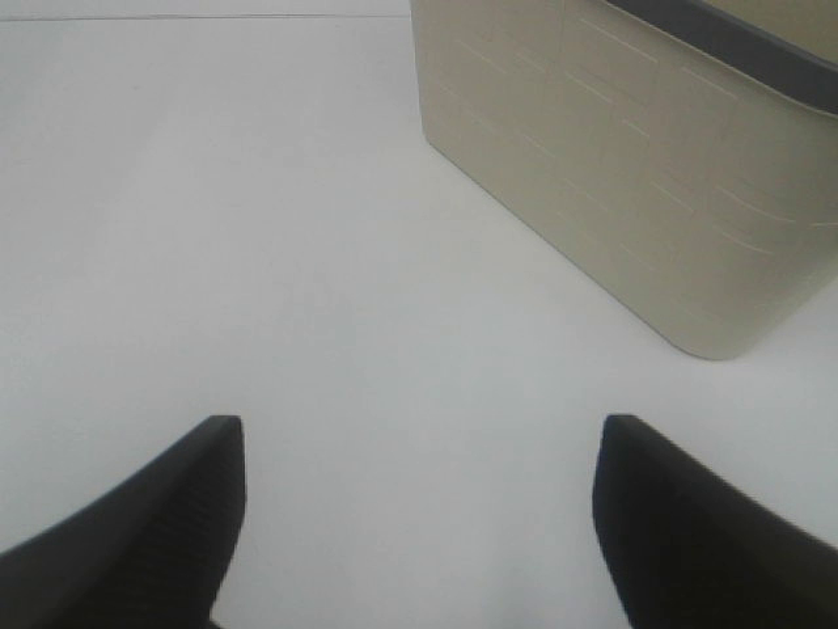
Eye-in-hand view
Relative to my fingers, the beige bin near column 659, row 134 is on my right.
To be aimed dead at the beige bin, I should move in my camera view up.
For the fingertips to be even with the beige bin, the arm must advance 237 millimeters.
